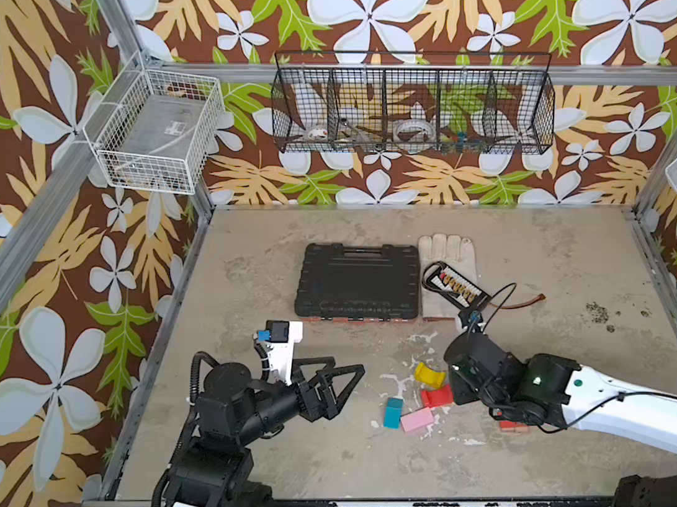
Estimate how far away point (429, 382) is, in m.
0.906
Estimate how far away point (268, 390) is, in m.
0.641
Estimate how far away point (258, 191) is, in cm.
123.2
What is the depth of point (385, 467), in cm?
82.7
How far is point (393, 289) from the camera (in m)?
1.024
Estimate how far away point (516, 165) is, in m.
1.167
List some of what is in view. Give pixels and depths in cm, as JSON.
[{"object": "pink block", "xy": [420, 418], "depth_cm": 86.7}, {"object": "teal block", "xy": [391, 419], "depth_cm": 86.9}, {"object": "black red tool case", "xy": [334, 282], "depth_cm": 101.2}, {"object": "black charging board", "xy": [473, 299], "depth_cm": 101.3}, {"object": "beige work glove", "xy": [459, 251], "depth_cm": 111.4}, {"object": "black wire basket", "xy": [332, 101], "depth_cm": 98.0}]
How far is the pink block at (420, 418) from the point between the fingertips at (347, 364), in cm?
23.8
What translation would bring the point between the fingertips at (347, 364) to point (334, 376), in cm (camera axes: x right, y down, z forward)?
-0.9, -0.3, -8.2
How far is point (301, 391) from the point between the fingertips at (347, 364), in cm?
10.8
